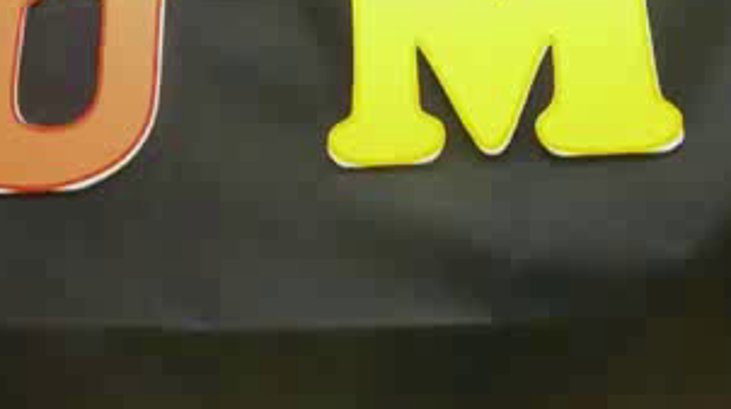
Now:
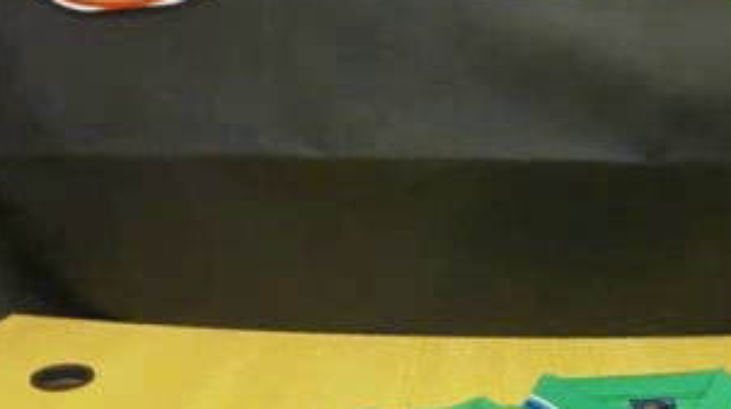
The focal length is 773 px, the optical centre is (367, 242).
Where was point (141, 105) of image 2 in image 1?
[49, 277]
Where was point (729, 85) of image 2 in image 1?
[568, 246]
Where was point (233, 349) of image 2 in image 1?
out of view
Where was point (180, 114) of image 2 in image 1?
[84, 287]
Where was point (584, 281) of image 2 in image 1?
out of view
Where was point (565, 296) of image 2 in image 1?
out of view
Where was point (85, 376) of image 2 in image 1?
out of view
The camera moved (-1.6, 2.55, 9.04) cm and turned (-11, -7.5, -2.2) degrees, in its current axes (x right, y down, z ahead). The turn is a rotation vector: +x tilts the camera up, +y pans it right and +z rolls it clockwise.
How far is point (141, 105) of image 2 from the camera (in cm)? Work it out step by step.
Match in image 1: (49, 277)
Lens distortion: too large to triangulate
Depth ≈ 65.9 cm
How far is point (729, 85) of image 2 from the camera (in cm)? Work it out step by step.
Match in image 1: (568, 246)
Lens distortion: too large to triangulate
Depth ≈ 56.5 cm
